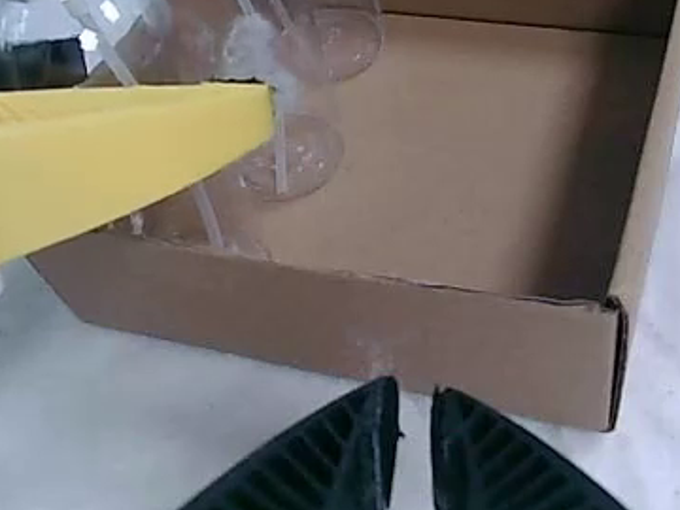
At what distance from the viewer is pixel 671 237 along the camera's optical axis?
260 millimetres

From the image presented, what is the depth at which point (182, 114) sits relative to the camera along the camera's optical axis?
178 millimetres

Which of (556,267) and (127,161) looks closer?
(127,161)

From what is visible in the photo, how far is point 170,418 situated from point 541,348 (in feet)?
0.381

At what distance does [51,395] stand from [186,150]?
0.400ft

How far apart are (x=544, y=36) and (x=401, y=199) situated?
0.099m

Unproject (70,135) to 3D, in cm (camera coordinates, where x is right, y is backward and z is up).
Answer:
(-4.8, -16.3, 2.2)

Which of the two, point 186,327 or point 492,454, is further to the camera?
point 186,327

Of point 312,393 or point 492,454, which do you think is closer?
point 492,454

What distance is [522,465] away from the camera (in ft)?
0.374

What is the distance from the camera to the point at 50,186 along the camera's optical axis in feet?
0.531

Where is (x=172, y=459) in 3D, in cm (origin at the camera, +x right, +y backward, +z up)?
(-4.7, -24.9, -5.8)

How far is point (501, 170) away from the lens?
0.977 feet

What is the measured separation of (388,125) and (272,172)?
50mm

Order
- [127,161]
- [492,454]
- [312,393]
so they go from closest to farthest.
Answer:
[492,454], [127,161], [312,393]

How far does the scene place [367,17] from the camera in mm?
340

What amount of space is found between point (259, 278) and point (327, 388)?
0.155ft

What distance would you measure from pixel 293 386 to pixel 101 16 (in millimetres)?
113

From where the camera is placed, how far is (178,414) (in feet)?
0.845

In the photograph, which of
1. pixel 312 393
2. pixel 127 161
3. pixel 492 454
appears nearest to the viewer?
pixel 492 454

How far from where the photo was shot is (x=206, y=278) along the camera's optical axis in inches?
9.14

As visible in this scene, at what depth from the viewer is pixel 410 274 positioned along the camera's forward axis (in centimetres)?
27.7

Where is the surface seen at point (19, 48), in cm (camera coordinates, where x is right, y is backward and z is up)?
(-7.1, -20.4, 4.6)
